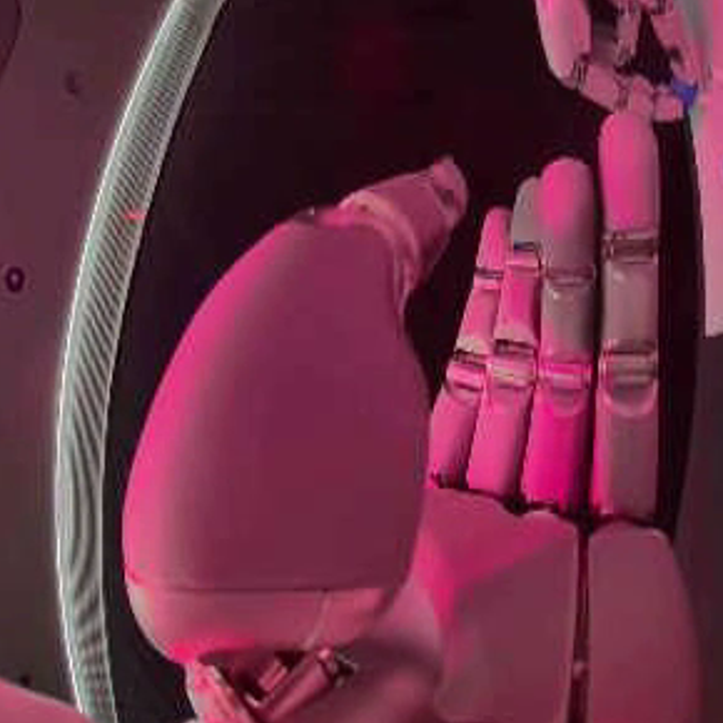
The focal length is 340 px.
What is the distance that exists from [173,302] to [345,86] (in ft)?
2.603

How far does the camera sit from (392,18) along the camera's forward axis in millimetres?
726

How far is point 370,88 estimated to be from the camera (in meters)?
0.749

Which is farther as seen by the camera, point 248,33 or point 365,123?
point 248,33

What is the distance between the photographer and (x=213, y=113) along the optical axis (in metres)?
1.049

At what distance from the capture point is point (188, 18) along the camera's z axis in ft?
4.020

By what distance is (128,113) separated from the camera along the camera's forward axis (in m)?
1.113

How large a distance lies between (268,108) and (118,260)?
776mm

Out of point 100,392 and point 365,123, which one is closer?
point 365,123

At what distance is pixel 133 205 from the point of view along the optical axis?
1166mm

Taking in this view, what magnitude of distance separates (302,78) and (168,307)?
75.9 cm

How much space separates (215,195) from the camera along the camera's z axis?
0.988m

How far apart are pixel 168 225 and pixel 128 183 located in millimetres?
289

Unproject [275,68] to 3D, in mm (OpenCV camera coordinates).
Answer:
(-313, -771, 943)

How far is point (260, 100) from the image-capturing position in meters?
0.959

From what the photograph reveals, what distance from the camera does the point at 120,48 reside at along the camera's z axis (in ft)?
3.266

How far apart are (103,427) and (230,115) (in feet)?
3.481

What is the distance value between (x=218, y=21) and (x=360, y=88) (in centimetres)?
111.3

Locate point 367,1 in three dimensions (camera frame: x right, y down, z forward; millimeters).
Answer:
(-4, -858, 775)

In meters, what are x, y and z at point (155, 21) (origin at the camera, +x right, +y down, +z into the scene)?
(-1.053, -1.241, 1.121)
